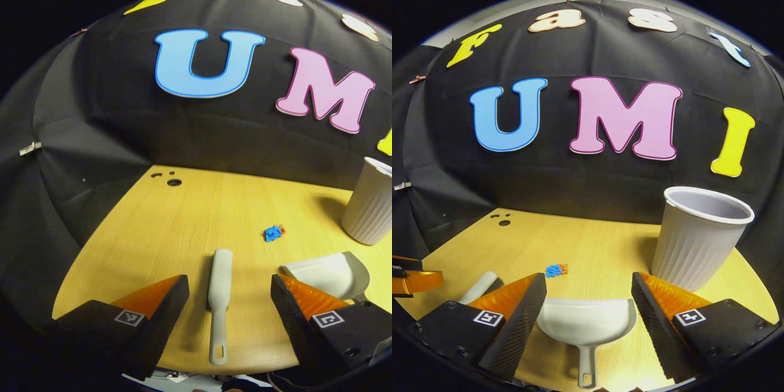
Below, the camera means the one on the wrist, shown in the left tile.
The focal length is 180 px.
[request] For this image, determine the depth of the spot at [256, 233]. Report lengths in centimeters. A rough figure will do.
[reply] 41 cm
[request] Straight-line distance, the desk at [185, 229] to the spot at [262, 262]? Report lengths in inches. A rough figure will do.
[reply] 8 in
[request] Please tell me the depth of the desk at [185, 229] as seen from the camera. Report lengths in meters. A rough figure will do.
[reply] 0.43 m
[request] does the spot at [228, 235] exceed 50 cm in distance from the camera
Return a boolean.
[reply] false
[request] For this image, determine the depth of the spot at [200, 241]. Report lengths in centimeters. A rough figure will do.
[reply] 39 cm
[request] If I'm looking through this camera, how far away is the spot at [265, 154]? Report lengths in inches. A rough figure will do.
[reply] 22 in
